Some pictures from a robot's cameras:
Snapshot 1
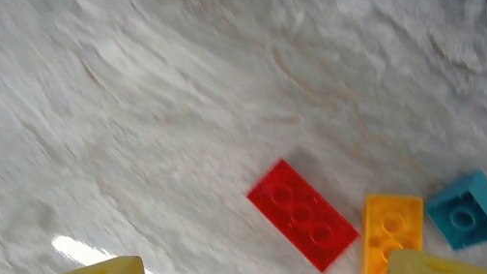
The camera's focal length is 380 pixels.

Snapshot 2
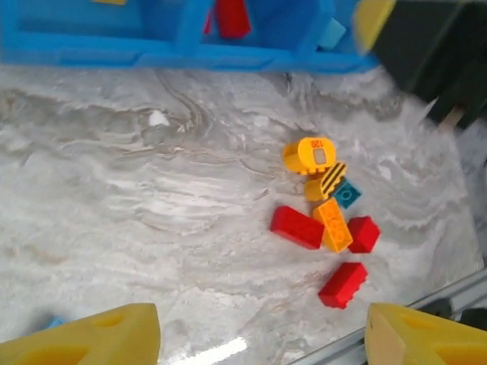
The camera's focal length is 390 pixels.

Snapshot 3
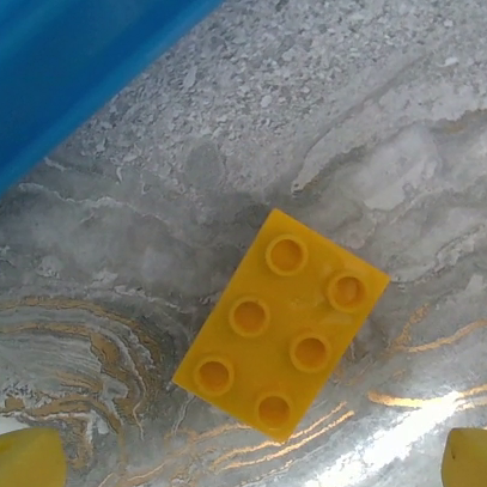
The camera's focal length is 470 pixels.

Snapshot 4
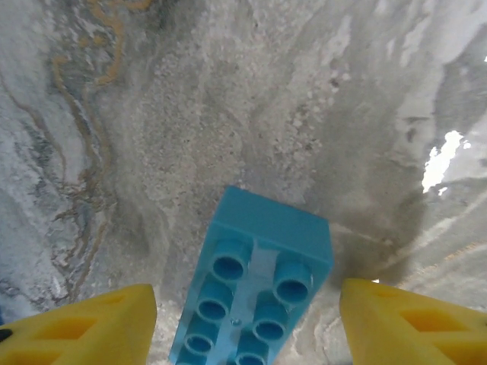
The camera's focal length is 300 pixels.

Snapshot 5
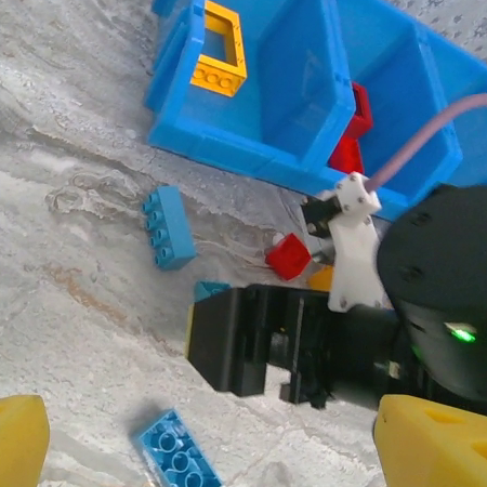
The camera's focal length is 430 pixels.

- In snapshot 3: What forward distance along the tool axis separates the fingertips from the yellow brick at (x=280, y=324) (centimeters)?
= 2.4
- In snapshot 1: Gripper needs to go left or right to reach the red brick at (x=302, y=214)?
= right
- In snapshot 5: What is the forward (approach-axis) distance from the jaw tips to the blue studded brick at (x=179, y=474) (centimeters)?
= 12.5
